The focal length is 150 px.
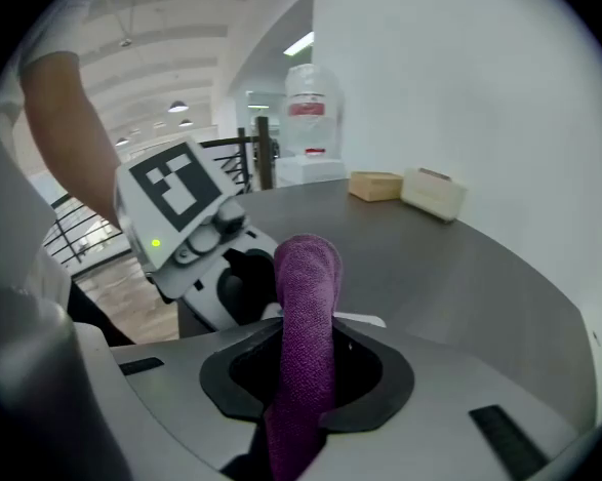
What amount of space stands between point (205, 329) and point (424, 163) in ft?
2.533

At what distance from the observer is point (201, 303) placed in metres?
0.104

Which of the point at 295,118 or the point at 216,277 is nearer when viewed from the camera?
the point at 216,277

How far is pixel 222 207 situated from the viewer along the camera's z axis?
0.377 ft

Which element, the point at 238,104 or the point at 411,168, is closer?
the point at 411,168

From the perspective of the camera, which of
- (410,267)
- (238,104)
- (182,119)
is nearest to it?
(410,267)

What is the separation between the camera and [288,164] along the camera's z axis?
2.427 ft

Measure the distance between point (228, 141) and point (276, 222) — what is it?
6.610ft

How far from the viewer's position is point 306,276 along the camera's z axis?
9.8 centimetres

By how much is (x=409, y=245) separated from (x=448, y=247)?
0.118 m

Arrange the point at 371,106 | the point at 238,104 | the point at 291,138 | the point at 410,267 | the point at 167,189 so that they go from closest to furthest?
the point at 167,189 < the point at 410,267 < the point at 371,106 < the point at 291,138 < the point at 238,104

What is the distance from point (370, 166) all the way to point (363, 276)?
0.652m

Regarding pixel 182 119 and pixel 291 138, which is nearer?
pixel 291 138

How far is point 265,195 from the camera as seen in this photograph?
0.548 metres

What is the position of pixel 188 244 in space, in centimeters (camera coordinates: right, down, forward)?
(-8.6, 0.3, 10.3)

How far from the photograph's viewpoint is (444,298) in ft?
0.579

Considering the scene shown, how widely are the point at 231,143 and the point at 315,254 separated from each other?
2.274 meters

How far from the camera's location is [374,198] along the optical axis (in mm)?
496

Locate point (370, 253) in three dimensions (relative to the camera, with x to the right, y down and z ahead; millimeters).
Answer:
(130, 25, 273)

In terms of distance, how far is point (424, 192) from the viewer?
40.3cm

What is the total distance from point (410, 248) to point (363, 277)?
152mm

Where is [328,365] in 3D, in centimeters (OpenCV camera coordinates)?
(1.4, 6.8, 6.9)

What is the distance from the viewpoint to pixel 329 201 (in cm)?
49.4
